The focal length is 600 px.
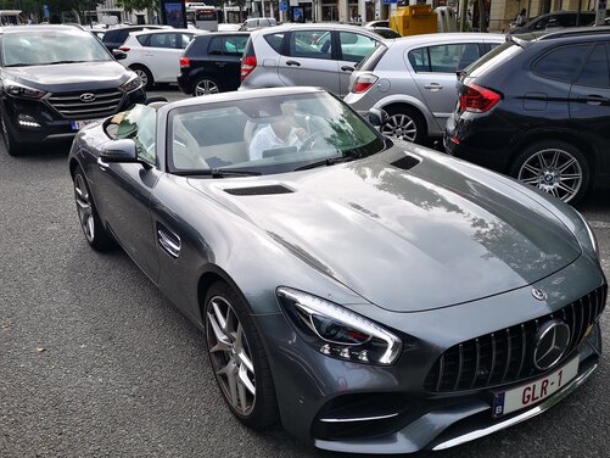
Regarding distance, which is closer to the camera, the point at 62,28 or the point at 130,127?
the point at 130,127

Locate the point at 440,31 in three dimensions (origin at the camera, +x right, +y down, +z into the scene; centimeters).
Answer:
(436, -638, 1922)

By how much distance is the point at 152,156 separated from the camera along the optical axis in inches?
146

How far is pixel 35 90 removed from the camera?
825cm

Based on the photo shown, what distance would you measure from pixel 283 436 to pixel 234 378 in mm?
339

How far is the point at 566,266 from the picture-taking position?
8.65 feet

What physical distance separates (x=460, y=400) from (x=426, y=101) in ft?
20.2

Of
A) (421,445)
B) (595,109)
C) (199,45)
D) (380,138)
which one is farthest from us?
(199,45)

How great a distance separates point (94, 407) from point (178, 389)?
0.41 metres

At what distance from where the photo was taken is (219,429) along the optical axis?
2816 millimetres

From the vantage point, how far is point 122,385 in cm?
321

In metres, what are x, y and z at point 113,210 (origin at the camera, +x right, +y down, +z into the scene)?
(-1.33, -0.13, 4.27)

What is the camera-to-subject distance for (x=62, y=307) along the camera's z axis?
163 inches

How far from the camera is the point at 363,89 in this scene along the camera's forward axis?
26.4ft

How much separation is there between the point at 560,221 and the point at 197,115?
2.23m

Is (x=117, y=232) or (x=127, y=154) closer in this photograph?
(x=127, y=154)

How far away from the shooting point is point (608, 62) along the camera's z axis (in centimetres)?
536

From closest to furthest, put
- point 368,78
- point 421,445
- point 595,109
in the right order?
point 421,445 < point 595,109 < point 368,78

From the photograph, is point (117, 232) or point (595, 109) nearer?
point (117, 232)

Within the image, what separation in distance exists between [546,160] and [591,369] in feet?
11.1

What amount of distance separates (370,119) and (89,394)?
9.00ft

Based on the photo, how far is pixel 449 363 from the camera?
224 centimetres

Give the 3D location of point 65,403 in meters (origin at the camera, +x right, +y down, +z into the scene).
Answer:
(-1.19, 0.87, 3.08)
